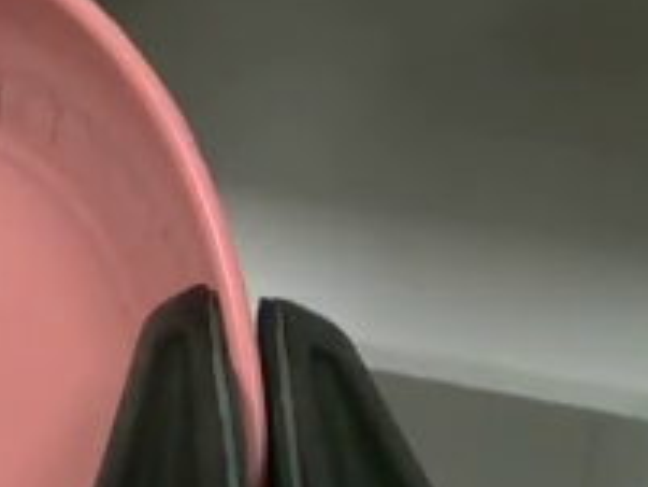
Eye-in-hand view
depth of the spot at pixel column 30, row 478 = 145 millimetres
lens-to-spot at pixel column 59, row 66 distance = 148 millimetres
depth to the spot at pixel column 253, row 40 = 648 millimetres
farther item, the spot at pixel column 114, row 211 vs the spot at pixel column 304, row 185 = the spot at pixel column 304, row 185
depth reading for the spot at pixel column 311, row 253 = 522 millimetres
